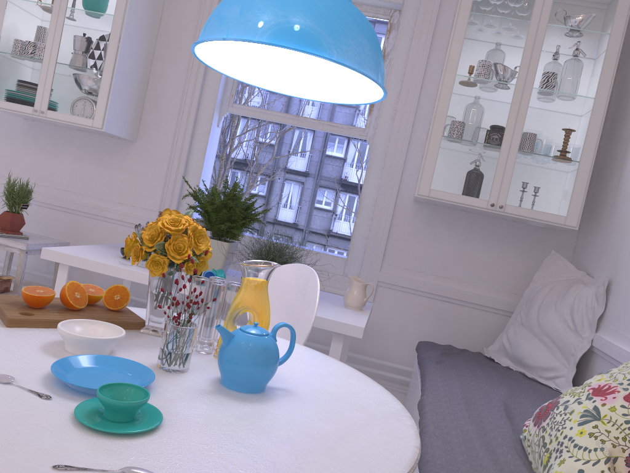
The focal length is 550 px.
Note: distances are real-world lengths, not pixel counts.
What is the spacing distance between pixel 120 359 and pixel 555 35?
2579 millimetres

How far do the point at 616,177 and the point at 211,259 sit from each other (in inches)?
81.8

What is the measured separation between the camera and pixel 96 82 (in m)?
3.12

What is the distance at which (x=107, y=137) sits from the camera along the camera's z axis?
3.54m

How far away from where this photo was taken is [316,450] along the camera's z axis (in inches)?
38.9

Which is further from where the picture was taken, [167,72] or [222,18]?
[167,72]

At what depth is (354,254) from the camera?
3.33 metres

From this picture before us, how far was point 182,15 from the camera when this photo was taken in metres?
3.45

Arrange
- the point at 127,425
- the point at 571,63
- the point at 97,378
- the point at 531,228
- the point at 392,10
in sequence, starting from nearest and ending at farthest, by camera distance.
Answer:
1. the point at 127,425
2. the point at 97,378
3. the point at 571,63
4. the point at 531,228
5. the point at 392,10

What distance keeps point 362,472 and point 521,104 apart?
2316 millimetres

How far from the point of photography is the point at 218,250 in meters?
2.82

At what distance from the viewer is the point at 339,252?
6.67 m

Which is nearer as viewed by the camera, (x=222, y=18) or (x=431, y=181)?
(x=222, y=18)

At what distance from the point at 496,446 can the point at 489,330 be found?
1.64 m

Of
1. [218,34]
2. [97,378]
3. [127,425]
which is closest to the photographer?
[127,425]

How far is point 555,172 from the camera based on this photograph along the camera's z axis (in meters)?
2.74

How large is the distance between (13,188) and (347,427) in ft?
8.90

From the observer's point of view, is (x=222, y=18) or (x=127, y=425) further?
(x=222, y=18)

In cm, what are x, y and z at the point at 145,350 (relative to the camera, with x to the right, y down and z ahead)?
(-42, 28, 134)

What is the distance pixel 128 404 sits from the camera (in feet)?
2.96

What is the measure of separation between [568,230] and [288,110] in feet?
6.01

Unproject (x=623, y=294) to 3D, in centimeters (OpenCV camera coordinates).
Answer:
(132, 25, 233)

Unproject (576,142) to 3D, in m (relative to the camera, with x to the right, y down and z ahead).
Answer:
(1.30, -0.47, 2.72)
